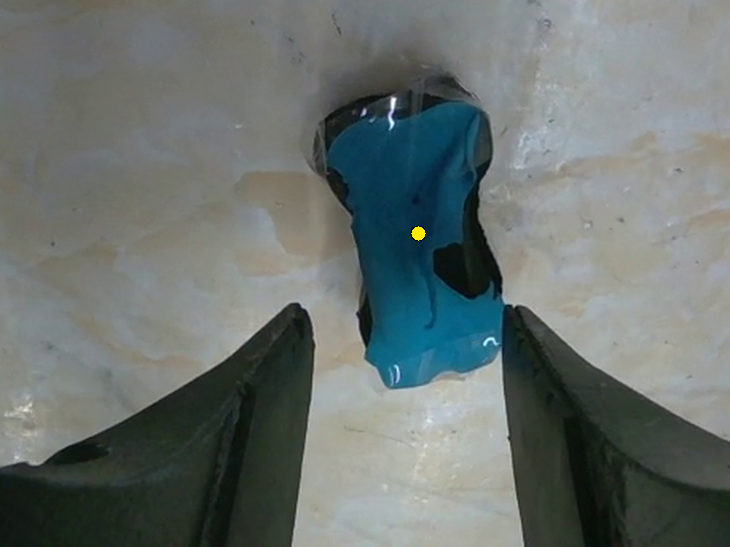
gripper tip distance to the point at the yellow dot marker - 20 mm
